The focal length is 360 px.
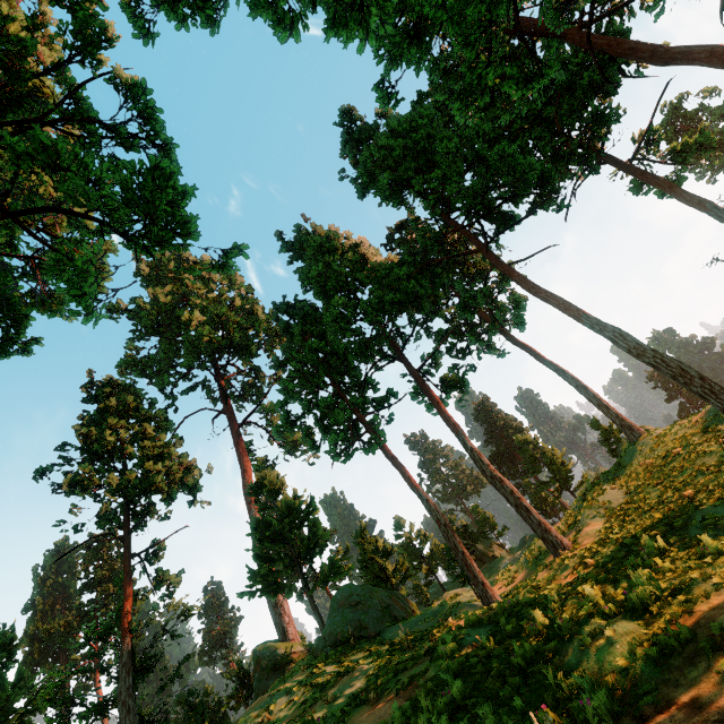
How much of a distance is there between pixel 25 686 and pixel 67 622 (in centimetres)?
2782

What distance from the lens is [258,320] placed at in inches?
1585

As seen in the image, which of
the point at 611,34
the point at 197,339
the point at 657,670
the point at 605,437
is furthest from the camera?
the point at 197,339

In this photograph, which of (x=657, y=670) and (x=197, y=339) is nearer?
(x=657, y=670)

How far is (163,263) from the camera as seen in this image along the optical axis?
157ft

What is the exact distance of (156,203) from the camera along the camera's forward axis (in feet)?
25.6

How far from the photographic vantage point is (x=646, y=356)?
1455 centimetres

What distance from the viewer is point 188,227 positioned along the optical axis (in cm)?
980

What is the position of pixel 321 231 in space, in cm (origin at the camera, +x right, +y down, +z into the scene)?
(-347, -1128, 3125)

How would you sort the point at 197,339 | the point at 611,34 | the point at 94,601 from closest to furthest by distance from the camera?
the point at 611,34 < the point at 197,339 < the point at 94,601

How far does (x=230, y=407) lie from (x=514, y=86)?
136 feet

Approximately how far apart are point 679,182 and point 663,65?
744 centimetres

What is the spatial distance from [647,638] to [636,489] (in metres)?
14.9

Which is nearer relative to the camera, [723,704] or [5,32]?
[723,704]

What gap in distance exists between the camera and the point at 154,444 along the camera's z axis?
2872 centimetres

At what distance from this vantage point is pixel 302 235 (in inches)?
1133

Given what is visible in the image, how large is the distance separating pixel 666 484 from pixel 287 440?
36.2 meters

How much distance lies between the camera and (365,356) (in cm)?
2556

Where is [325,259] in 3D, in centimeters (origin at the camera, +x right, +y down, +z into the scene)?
(-275, -765, 2706)

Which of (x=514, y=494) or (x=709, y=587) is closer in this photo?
(x=709, y=587)

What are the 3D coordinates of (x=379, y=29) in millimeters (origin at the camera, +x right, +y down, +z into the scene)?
(351, -6653, 7254)

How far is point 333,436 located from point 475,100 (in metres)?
14.1

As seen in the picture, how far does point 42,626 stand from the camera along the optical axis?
58.7m
